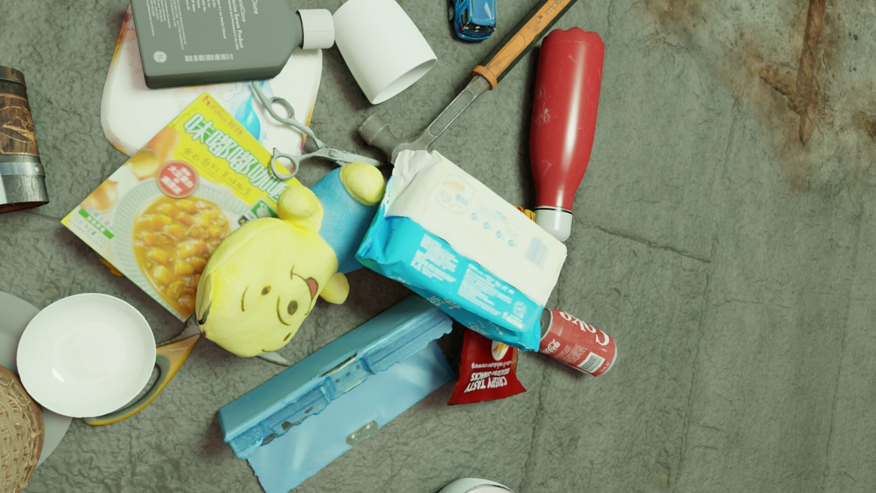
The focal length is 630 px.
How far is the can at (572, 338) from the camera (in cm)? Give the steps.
Opposite edges: (541, 326), (615, 361)
Real size ≈ 9.4 cm
Size in the image = sqrt((615 - 541)^2 + (361 - 326)^2) = 82 px
Depth = focal length * real size / size in the image = 630 * 9.4 / 82 = 72.2 cm
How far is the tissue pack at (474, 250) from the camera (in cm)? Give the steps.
Opposite edges: (383, 195), (550, 295)
Real size ≈ 17.9 cm
Size in the image = sqrt((550 - 383)^2 + (295 - 195)^2) = 195 px
Depth = focal length * real size / size in the image = 630 * 17.9 / 195 = 57.8 cm
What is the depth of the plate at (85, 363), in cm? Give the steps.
Opposite edges: (16, 355), (156, 355)
Real size ≈ 12.0 cm
Size in the image = 156 - 16 = 140 px
Depth = focal length * real size / size in the image = 630 * 12.0 / 140 = 54.0 cm
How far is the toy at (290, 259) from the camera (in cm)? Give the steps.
Opposite edges: (199, 330), (384, 181)
Real size ≈ 21.6 cm
Size in the image = sqrt((384 - 199)^2 + (330 - 181)^2) = 238 px
Depth = focal length * real size / size in the image = 630 * 21.6 / 238 = 57.2 cm
